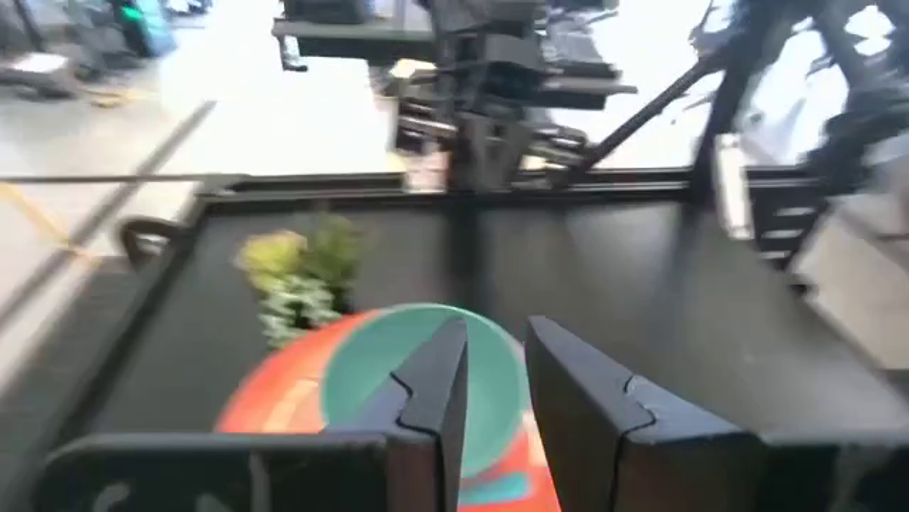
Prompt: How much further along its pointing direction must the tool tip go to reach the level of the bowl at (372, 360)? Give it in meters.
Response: 0.222 meters.

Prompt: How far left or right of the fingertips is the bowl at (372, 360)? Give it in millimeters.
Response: 79 millimeters left.

